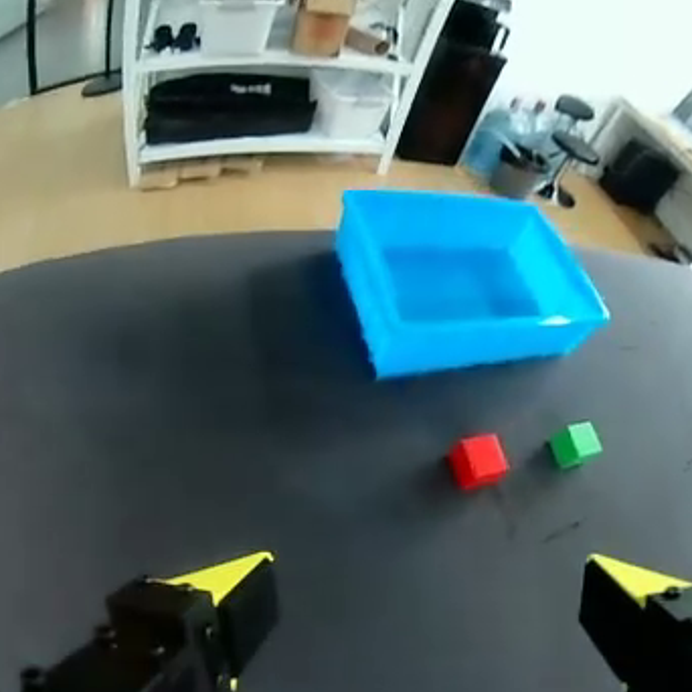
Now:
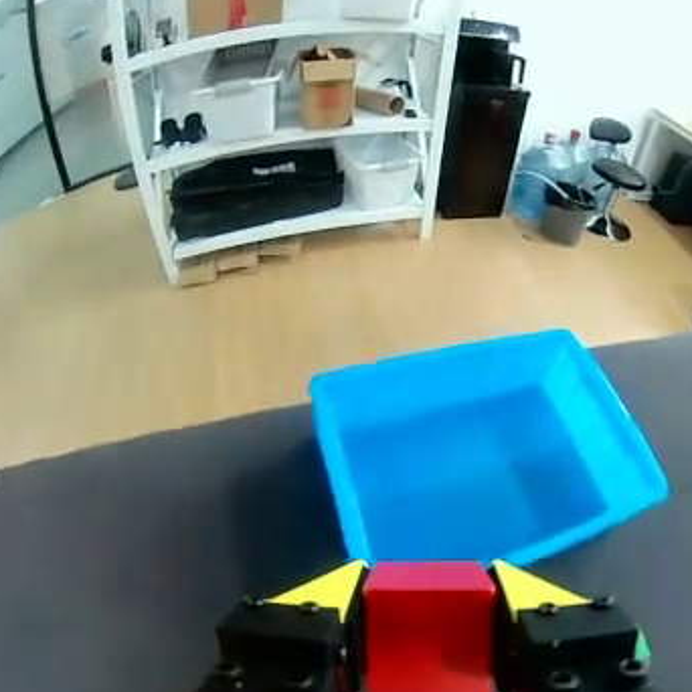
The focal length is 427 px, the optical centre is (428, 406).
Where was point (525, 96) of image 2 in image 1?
[501, 61]
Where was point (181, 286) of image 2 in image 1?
[140, 189]
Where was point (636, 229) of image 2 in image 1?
[581, 201]
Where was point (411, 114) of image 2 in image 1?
[393, 58]
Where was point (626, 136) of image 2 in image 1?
[589, 115]
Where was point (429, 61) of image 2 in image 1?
[420, 14]
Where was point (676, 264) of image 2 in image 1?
[615, 237]
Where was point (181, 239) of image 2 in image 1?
[149, 143]
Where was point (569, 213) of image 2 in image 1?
[521, 173]
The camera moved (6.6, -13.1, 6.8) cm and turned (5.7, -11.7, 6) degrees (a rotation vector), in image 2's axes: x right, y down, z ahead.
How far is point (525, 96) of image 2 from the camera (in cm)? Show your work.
Same point in image 1: (501, 61)
Lens distortion: too large to triangulate
Depth ~ 143.0 cm
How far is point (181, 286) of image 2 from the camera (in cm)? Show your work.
Same point in image 1: (140, 189)
Lens distortion: too large to triangulate
Depth ~ 147.7 cm
